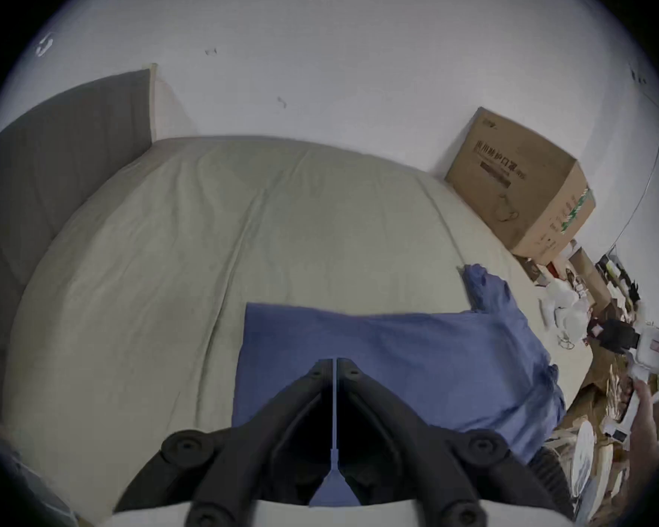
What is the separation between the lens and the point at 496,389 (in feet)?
0.785

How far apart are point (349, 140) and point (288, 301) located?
856 millimetres

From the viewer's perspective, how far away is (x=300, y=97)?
2.271 feet

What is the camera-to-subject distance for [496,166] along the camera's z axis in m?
0.700

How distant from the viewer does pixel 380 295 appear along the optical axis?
0.326m

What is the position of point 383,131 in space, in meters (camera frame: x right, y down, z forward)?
(0.242, -0.610, 0.840)

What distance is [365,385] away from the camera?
3.10 inches

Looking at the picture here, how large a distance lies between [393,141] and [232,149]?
710 millimetres

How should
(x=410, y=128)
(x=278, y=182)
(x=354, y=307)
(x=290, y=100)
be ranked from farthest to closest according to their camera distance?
(x=410, y=128) > (x=290, y=100) > (x=278, y=182) > (x=354, y=307)

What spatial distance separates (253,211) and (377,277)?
0.269 meters

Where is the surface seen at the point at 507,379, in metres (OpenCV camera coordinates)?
(0.322, 0.206, 0.254)

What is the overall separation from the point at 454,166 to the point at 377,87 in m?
0.601

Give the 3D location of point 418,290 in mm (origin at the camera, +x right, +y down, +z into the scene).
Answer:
(158, 48, 355)

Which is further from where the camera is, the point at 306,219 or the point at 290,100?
the point at 290,100

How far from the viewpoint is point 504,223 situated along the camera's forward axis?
2.229 feet

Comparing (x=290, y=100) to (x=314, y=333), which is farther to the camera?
(x=290, y=100)

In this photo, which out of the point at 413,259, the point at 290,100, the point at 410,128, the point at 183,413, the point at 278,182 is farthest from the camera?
the point at 410,128

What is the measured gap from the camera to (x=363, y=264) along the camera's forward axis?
36.6cm

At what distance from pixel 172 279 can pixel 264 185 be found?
0.318 metres

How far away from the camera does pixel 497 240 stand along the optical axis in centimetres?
67.7

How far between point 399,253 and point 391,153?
749 mm

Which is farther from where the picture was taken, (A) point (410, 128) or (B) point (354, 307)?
(A) point (410, 128)

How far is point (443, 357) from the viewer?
268 millimetres
